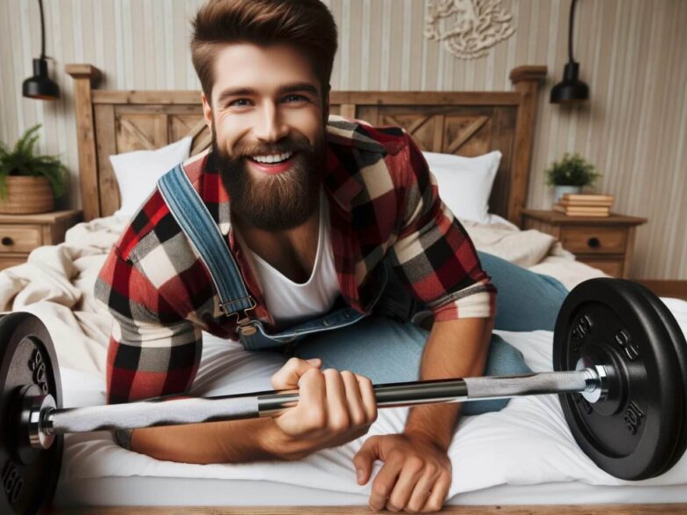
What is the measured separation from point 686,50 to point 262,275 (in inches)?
125

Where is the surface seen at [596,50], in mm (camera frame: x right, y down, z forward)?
(1406, -1156, 2865)

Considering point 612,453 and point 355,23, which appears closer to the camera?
point 612,453

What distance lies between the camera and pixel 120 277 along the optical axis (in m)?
0.71

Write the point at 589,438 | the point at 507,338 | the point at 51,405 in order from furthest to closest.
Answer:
1. the point at 507,338
2. the point at 589,438
3. the point at 51,405

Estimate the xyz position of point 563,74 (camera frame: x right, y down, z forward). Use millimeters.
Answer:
(1199, -1006, 2803)

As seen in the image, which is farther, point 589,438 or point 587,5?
point 587,5

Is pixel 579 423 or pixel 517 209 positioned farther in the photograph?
pixel 517 209

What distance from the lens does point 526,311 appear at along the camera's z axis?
125 cm

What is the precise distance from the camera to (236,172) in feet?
2.35

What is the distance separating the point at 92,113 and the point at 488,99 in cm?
214

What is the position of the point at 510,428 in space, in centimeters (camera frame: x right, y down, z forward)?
(24, 25, 74)

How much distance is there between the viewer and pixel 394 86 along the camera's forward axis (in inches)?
110

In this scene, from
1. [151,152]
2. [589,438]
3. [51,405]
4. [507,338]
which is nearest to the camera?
[51,405]

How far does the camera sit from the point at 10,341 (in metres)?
0.49

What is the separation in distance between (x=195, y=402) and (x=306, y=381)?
13cm

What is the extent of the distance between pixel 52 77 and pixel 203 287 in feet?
8.36

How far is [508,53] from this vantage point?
2.80 meters

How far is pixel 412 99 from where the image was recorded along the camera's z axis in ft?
8.82

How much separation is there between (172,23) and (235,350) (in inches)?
90.4

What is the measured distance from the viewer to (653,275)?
3216 millimetres

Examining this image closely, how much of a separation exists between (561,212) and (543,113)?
2.12ft

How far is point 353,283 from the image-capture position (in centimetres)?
86
